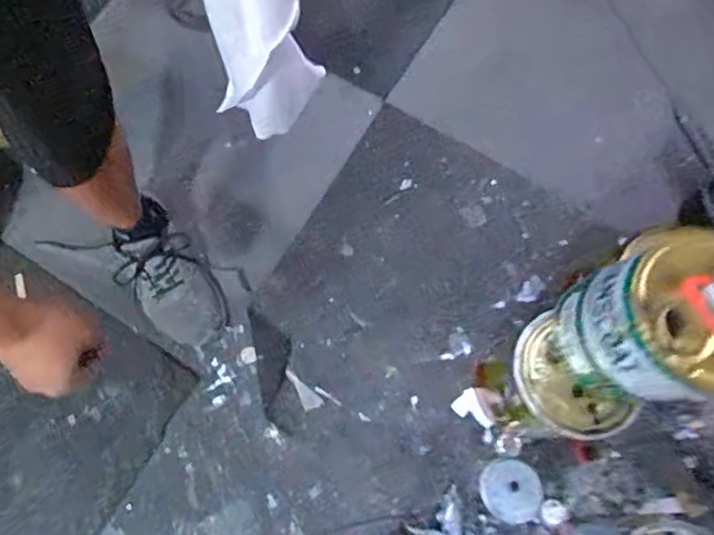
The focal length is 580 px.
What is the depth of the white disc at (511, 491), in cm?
88.7
